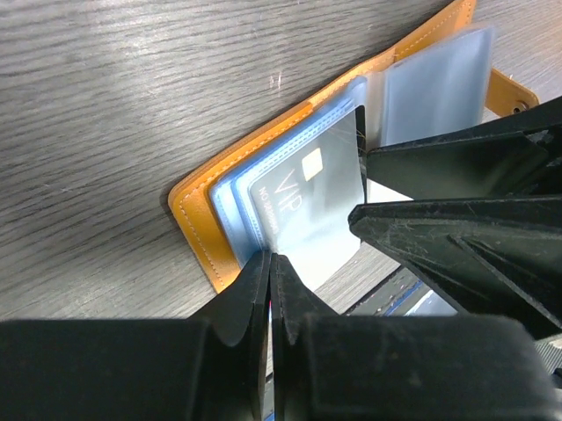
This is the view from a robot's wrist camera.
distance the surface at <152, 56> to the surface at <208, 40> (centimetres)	1.6
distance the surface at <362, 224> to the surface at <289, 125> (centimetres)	4.6
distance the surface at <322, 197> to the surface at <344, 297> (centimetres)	13.5
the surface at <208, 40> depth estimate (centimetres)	9.5
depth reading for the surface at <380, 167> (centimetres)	16.9
